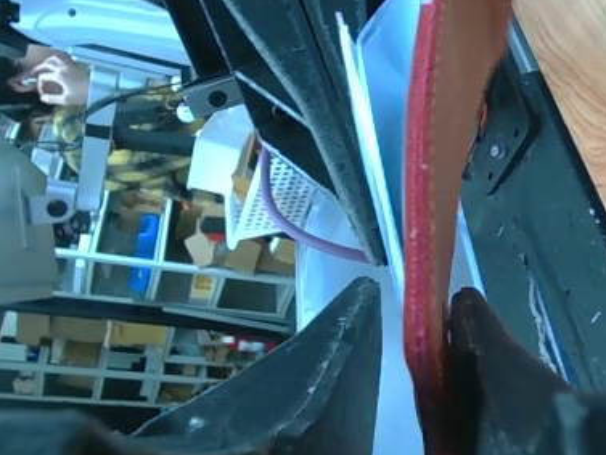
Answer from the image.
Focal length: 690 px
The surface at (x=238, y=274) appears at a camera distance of 4.3 m.
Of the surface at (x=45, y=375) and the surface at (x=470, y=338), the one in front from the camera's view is the surface at (x=470, y=338).
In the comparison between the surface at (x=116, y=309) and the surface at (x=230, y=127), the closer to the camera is the surface at (x=230, y=127).
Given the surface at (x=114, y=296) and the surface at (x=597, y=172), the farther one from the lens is the surface at (x=114, y=296).
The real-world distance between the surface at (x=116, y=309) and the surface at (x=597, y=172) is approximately 4.3 m.
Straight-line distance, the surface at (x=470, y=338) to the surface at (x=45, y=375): 4.9 m.
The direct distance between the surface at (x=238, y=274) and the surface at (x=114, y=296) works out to 0.8 m.
